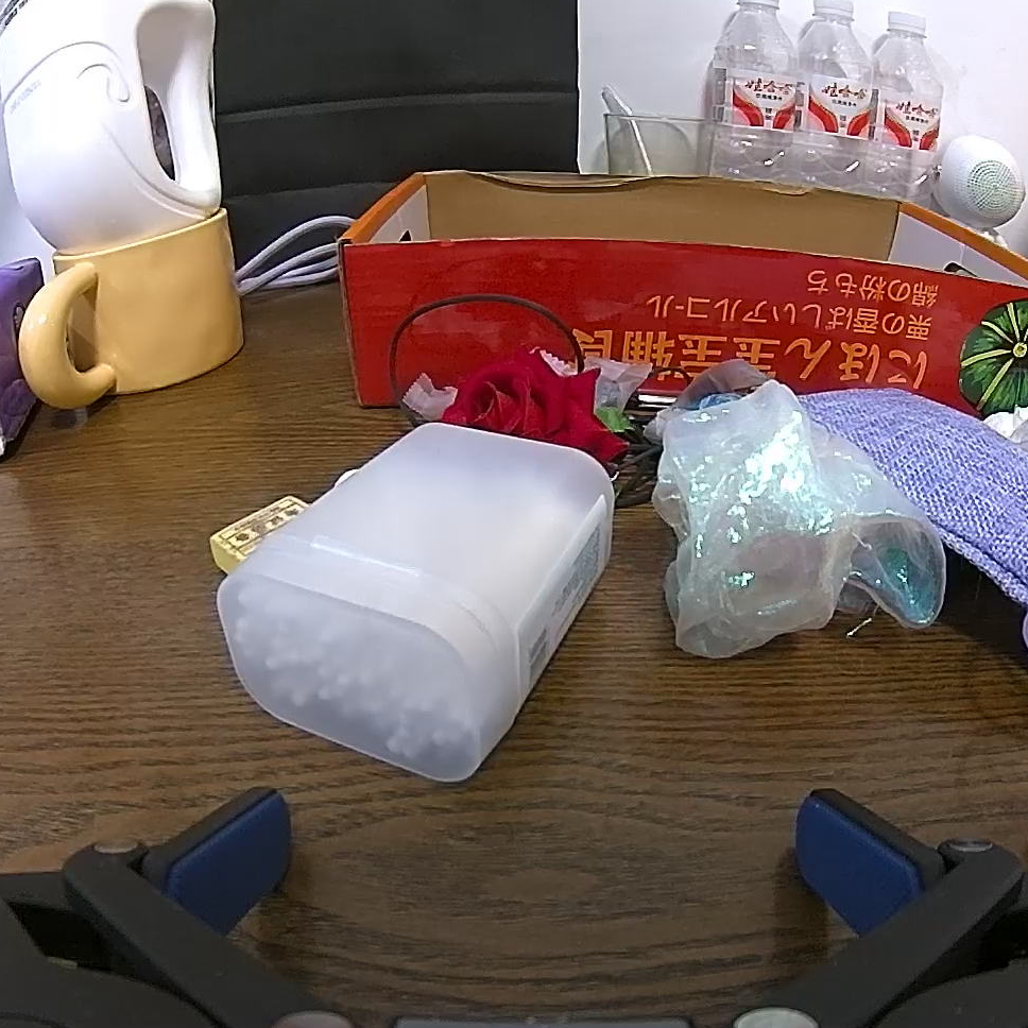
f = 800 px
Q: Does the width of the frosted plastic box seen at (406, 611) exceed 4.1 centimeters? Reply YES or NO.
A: YES.
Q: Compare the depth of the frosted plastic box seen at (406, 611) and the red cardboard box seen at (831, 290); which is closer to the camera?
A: The frosted plastic box.
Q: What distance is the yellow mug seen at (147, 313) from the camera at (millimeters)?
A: Approx. 322 millimeters.
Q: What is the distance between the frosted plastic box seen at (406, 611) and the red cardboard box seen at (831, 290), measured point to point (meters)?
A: Approx. 0.228 meters.
